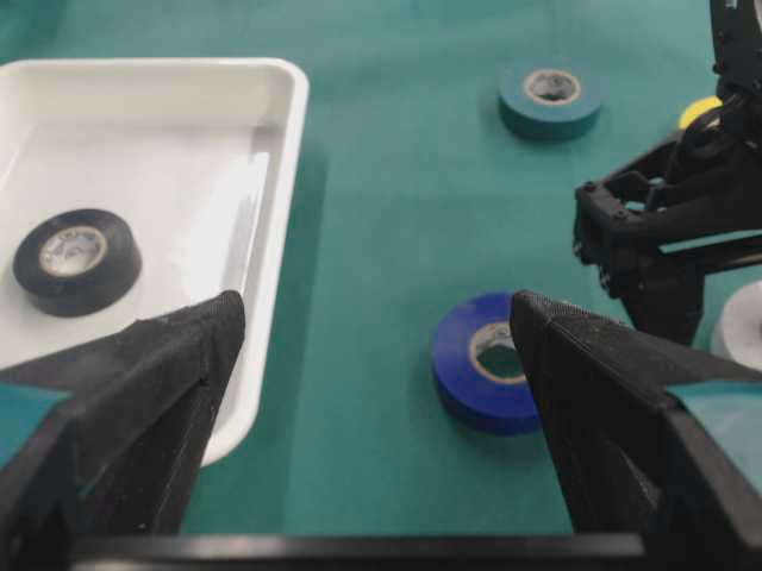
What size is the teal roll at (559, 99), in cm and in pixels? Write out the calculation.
True size ≈ 6.7 cm
Opposite edges: (500, 99), (600, 99)
Apparent size = 600 - 500 = 100 px
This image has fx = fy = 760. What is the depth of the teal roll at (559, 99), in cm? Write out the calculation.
Distance from the camera = focal length · true size / apparent size = 760 · 6.7 / 100 = 50.9 cm
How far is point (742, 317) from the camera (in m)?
0.395
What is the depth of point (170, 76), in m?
0.515
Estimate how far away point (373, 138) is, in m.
0.519
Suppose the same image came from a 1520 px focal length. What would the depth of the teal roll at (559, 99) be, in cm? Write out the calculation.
Distance from the camera = focal length · true size / apparent size = 1520 · 6.7 / 100 = 101.8 cm
